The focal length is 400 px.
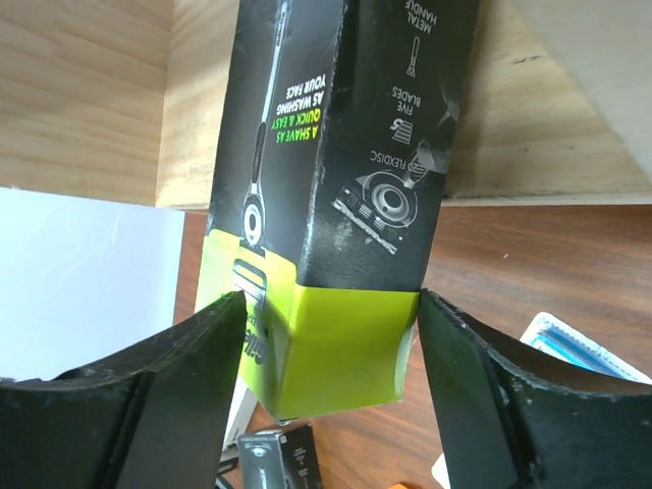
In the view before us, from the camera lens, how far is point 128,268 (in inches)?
30.50

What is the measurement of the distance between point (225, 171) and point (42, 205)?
0.654 meters

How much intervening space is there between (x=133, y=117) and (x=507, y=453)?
0.382 metres

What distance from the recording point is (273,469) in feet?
1.586

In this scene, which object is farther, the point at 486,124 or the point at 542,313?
the point at 542,313

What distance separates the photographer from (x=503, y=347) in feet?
0.295

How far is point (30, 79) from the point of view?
303 mm

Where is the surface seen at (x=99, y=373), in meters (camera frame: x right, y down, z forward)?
(-0.044, 0.023, 0.073)

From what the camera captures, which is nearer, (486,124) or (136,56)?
(486,124)

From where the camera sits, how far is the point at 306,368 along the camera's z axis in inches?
4.93

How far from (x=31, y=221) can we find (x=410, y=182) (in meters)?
0.747

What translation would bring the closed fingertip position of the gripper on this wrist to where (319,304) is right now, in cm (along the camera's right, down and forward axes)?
(-0.3, -0.2, -2.7)

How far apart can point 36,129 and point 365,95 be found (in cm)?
31.1

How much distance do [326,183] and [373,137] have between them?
0.021 meters

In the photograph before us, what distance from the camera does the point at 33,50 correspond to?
302mm

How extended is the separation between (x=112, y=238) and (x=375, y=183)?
0.758m

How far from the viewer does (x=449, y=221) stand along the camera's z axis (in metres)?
0.395

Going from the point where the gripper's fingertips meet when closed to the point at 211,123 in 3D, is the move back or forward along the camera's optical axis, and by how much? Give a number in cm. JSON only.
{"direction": "forward", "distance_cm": 15.7}

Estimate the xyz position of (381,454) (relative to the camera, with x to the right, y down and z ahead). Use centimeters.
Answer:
(5.2, 22.4, 43.7)

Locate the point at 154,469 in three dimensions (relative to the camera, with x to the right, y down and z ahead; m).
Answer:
(-0.034, 0.042, 0.076)

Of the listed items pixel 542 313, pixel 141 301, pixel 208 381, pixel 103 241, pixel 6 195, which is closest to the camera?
pixel 208 381

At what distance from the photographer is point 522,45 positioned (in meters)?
0.142

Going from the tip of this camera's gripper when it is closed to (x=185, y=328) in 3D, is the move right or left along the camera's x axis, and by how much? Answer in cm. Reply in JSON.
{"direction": "left", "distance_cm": 3.7}

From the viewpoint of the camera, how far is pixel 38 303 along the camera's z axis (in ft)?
2.231

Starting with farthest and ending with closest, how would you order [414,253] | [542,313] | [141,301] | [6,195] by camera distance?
1. [141,301]
2. [6,195]
3. [542,313]
4. [414,253]

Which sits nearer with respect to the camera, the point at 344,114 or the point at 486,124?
the point at 344,114

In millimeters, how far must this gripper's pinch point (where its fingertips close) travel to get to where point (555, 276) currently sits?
253
